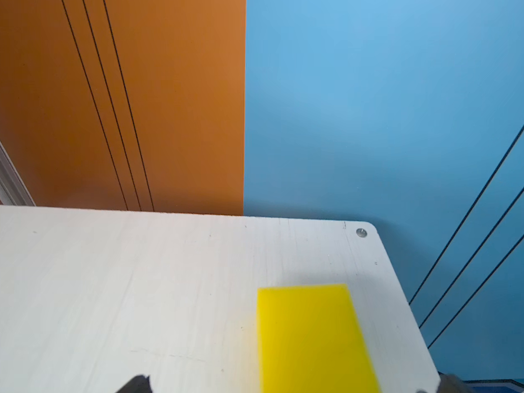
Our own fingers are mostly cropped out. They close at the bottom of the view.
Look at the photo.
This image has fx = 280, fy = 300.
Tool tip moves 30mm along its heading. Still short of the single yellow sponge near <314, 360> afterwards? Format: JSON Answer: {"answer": true}
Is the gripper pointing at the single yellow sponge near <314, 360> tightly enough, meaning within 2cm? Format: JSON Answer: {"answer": false}
